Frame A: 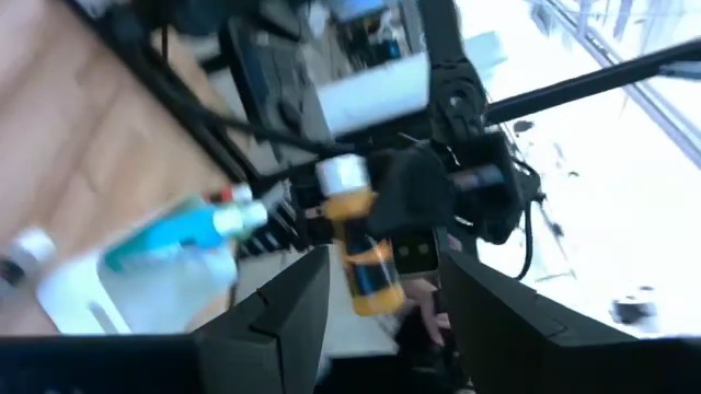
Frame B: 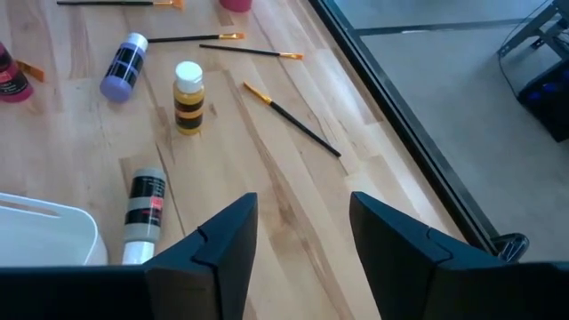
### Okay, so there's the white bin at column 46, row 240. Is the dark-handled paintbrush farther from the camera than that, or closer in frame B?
farther

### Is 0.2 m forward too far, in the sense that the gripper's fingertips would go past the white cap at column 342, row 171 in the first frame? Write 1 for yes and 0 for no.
1

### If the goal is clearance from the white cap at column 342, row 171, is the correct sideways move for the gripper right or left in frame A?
right

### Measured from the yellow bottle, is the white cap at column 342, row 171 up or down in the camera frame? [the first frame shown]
up

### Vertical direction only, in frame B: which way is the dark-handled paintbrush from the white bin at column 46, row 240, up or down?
up

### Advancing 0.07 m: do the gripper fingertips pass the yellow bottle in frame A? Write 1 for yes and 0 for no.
0

